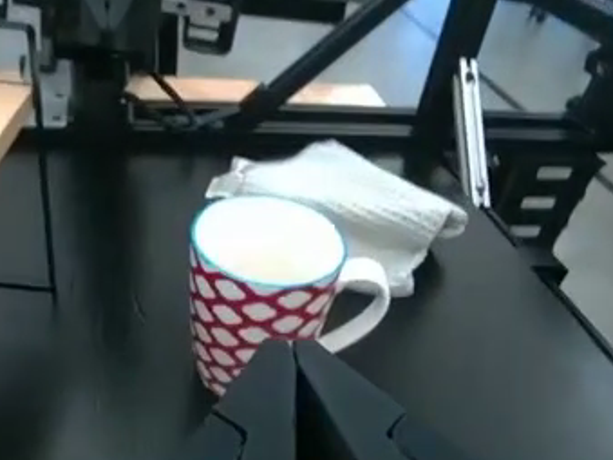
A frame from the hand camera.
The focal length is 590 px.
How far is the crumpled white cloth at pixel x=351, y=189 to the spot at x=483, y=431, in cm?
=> 21.4
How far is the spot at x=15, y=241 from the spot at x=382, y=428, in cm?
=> 44.2
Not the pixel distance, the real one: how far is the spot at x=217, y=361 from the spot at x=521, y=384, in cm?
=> 21.9
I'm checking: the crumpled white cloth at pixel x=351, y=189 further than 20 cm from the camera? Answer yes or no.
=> Yes
